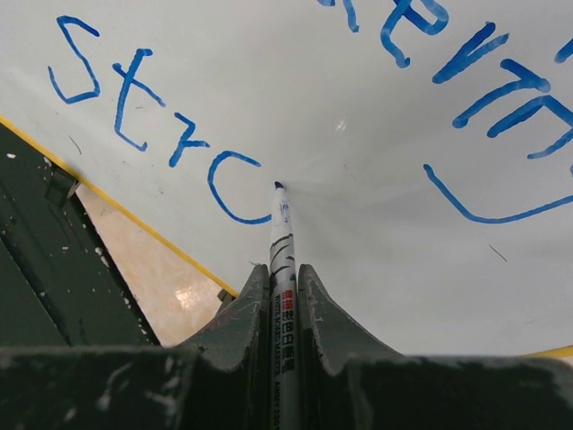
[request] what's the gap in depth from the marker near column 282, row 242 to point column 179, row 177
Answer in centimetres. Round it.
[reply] 7 centimetres
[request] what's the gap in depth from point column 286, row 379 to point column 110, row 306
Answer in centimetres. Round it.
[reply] 23 centimetres
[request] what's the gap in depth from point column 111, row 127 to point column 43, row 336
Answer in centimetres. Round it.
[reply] 10 centimetres
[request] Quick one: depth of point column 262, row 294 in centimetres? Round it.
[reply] 11 centimetres
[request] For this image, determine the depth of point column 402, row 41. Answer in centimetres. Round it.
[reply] 13 centimetres
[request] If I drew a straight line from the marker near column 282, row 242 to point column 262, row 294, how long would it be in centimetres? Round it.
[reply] 5 centimetres
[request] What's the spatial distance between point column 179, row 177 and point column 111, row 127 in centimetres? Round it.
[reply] 5 centimetres
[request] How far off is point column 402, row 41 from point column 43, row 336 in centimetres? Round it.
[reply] 34 centimetres
